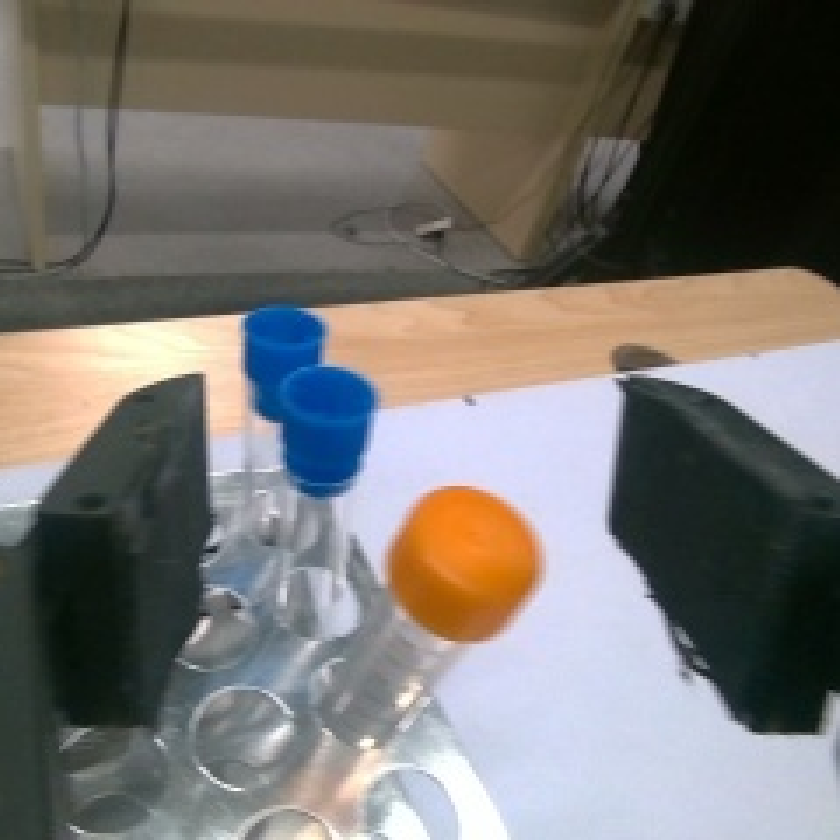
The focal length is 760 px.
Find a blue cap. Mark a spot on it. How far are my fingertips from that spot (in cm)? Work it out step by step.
Where the fingertips would meet: pixel (402, 433), depth ≈ 11.2 cm
Blue cap: pixel (327, 393), depth ≈ 13.2 cm
Forward = object depth − fingertip depth = 13.2 − 11.2 = 2.0 cm
Right of the fingertips ≈ -1.1 cm
Down from the fingertips ≈ -0.6 cm
Distance = √(forward² + right² + down²) = √(2.0² + (-1.1)² + (-0.6)²) = 2.4 cm
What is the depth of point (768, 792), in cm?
23.2
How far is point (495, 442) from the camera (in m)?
0.327
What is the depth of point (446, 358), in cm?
40.1
